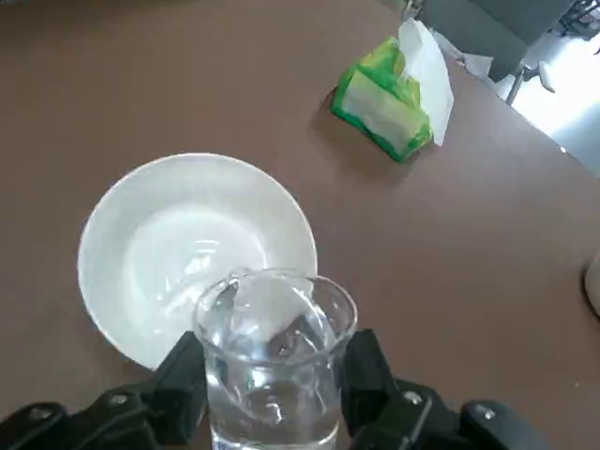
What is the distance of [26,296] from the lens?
0.632 feet

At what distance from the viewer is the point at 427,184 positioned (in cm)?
38.8

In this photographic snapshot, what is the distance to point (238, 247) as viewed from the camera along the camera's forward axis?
0.798ft

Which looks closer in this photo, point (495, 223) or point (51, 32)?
point (51, 32)

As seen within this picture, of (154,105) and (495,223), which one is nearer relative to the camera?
(154,105)

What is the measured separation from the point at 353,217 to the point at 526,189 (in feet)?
0.957

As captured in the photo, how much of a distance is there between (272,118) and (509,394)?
12.25 inches

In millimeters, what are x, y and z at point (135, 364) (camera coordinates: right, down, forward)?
(-92, 74, 197)

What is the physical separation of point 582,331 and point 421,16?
1.268m

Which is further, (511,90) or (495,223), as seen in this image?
(511,90)

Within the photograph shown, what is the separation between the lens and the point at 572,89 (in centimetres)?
339.0

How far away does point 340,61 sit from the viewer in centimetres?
44.7

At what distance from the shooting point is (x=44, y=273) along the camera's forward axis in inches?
7.92

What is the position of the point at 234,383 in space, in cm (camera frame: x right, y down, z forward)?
(-2.2, 5.1, 11.8)

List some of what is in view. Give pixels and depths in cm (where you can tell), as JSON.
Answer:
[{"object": "white bowl", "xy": [196, 255], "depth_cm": 23.3}, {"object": "green-and-white packet", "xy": [390, 95], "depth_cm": 34.5}, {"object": "measuring cup", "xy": [275, 361]}]

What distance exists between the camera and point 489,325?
31.8 cm

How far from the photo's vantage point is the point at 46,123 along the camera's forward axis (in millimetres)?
248

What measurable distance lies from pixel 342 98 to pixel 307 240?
211mm
